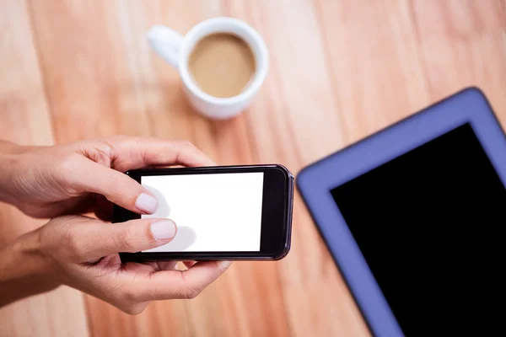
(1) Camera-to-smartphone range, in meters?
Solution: 0.490m.
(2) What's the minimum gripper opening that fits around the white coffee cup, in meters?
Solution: 0.074m.
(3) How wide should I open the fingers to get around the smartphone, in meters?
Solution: 0.068m.
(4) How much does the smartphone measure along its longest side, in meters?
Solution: 0.129m.
